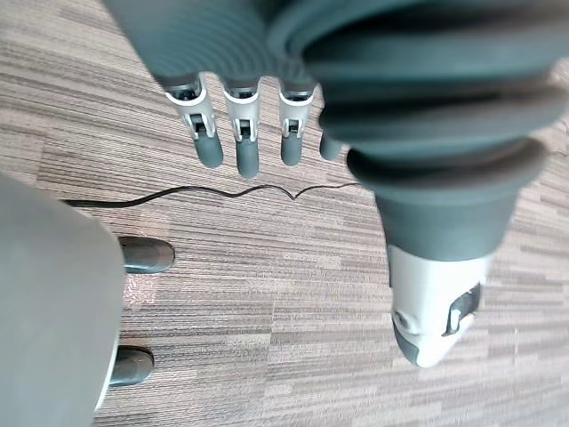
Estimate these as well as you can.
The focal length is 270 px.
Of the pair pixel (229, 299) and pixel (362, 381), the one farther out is pixel (362, 381).
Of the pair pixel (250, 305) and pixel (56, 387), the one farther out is pixel (250, 305).
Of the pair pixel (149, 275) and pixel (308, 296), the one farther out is pixel (308, 296).
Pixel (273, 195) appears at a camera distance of 701 mm.
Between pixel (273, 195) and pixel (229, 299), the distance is 278 mm.
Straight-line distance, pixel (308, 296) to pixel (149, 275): 383 mm.
